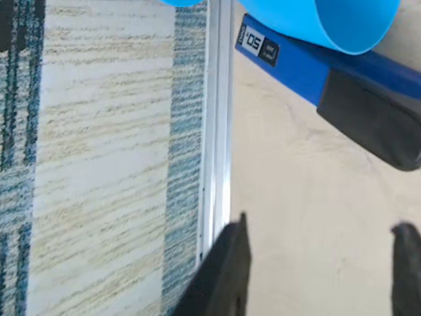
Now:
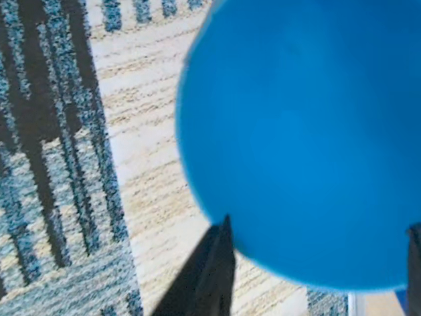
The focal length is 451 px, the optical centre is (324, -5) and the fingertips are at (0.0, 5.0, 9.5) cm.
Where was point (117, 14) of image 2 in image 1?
out of view
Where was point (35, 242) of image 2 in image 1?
out of view
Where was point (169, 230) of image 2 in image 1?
[66, 168]
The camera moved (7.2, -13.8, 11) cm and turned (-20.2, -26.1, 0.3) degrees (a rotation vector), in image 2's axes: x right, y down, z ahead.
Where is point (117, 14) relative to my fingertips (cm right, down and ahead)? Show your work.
Same point in image 1: out of view, so can't triangulate
Estimated depth: about 21.3 cm
Right of the camera = (x - centre x) * depth / focal length = (117 - 324) * 21.3 / 451 = -9.8 cm
Down from the camera = (y - centre y) * depth / focal length = (14 - (-5)) * 21.3 / 451 = 0.9 cm
Offset = (right, down, depth) - fingertips = (-9.8, 0.9, 21.3) - (0.0, 5.0, 9.5) = (-9.8, -4.1, 11.8) cm
Between the fingers? no
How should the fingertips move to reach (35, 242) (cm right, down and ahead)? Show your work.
Same point in image 1: out of view, so can't triangulate
Estimated depth: about 21.6 cm
Right of the camera: about -13.8 cm
Down from the camera: about 11.1 cm
Offset = (right, down, depth) - fingertips = (-13.8, 11.1, 21.6) - (0.0, 5.0, 9.5) = (-13.8, 6.1, 12.1) cm
Between the fingers? no
